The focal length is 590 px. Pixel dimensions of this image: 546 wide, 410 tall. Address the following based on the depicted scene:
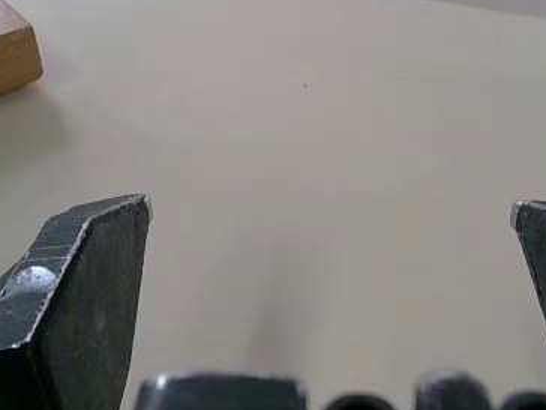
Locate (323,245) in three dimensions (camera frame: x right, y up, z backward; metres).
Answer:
(0.013, -0.011, -0.158)

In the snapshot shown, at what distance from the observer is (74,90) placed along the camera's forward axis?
204 millimetres

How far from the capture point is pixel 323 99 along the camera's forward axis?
8.15 inches

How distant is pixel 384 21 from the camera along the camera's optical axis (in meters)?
0.248

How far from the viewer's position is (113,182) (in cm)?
17.1

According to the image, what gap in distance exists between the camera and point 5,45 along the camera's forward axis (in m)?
0.187

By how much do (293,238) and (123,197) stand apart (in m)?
0.064

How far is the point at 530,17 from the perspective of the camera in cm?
26.2

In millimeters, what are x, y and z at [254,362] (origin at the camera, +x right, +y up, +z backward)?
(-4, -35, -132)

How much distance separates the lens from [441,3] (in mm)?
265

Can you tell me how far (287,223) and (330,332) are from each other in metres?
0.036

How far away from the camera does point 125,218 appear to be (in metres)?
0.091

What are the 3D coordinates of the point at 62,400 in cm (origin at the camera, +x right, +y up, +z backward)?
(-2.2, -2.0, -6.3)

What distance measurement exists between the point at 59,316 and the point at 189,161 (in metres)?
0.120

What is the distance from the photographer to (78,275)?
0.070 metres

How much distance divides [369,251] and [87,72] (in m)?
0.122
